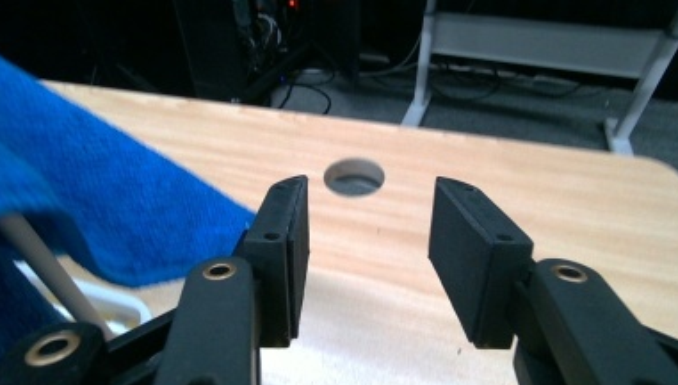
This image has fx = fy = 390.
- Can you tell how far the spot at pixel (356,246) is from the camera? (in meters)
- around 0.264 m
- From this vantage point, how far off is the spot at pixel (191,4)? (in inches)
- around 52.2 in
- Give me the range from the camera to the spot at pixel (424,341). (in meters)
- around 0.211 m
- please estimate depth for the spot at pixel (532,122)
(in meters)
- around 1.535 m
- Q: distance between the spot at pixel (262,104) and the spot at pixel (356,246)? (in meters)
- around 1.511 m
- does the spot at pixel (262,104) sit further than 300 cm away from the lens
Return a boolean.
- false
